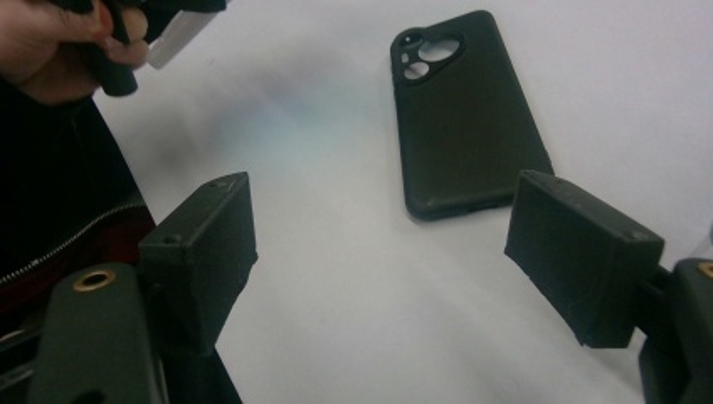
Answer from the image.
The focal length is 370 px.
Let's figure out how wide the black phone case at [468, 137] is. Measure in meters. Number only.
0.075
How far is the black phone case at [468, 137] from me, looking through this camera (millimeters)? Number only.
210
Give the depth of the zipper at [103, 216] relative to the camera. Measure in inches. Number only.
12.2
